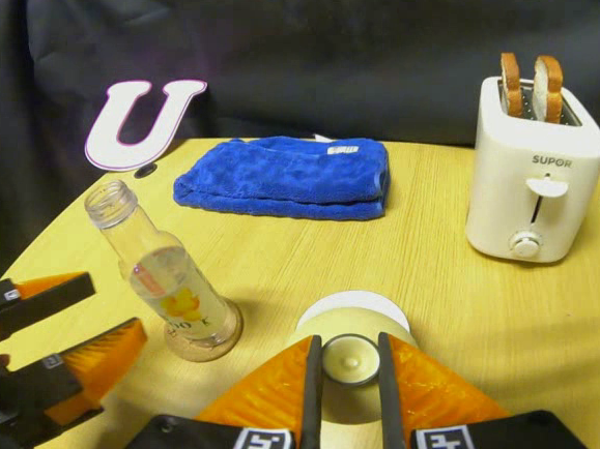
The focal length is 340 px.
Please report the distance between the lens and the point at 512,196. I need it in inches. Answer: 10.6
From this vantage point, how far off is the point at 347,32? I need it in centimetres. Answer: 46.8
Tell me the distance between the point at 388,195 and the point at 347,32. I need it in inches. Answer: 12.6
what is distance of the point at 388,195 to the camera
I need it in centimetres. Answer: 47.1
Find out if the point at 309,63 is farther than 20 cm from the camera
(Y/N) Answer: Y
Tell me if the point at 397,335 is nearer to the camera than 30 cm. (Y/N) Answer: Y
